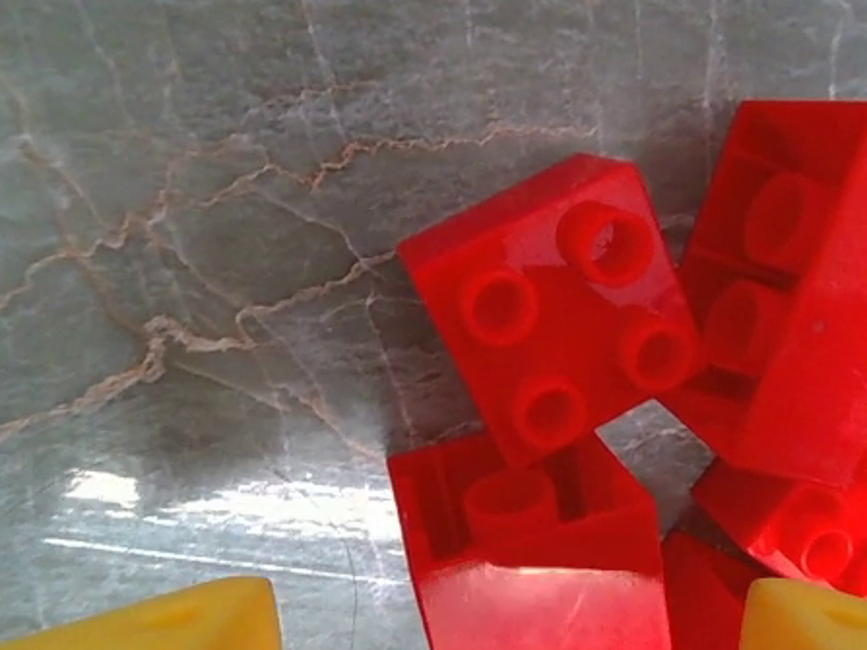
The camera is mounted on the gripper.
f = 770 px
**Moving the small red studded plastic brick near (x=815, y=260) horizontally to reach the red lego near (x=549, y=290): right or left?
Options: right | left**
left

**Does the red lego near (x=549, y=290) span less than 1.4 centimetres in width?
Options: No | Yes**
No

